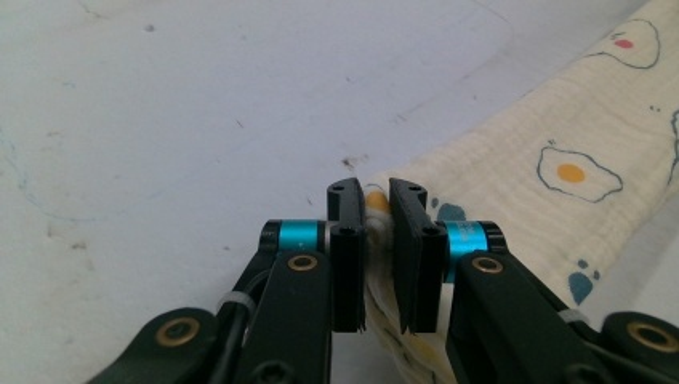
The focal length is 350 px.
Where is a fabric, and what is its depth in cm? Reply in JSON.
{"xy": [562, 172], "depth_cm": 13.9}
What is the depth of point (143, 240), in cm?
13.7
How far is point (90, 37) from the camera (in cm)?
20.4
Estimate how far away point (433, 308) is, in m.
0.078
